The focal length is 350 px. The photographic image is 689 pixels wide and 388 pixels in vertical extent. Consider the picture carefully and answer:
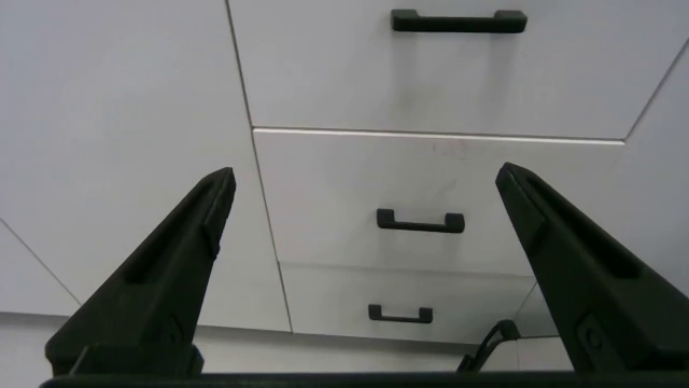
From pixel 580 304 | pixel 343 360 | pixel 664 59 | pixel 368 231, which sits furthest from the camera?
pixel 343 360

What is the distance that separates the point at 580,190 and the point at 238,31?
0.38 metres

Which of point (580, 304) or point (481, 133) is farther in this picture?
point (481, 133)

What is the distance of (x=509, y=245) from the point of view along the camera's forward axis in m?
0.44

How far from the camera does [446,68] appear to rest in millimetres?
306

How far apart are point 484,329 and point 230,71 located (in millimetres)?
537

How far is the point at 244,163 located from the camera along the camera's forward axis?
0.38 metres

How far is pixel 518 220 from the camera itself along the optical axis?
11.5 cm

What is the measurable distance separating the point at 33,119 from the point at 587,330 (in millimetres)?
482

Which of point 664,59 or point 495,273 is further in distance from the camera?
point 495,273

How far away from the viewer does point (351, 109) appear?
33.5cm

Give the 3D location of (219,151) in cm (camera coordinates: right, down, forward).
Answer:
(-13.2, -4.9, 37.4)

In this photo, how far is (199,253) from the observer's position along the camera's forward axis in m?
0.10

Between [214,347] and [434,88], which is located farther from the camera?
[214,347]

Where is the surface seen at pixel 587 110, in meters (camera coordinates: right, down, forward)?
(0.224, -0.081, 0.324)

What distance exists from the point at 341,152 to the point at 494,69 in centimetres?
15.9

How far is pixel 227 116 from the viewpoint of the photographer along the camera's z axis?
348mm

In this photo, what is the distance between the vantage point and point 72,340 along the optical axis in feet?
0.22

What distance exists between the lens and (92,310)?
7.2 centimetres

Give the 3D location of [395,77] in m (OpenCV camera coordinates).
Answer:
(0.046, -0.107, 0.313)

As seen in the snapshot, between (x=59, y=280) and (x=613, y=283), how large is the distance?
0.70 m

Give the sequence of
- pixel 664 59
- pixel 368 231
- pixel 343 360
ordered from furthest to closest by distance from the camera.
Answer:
pixel 343 360 > pixel 368 231 > pixel 664 59

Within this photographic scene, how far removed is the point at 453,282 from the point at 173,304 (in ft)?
1.54
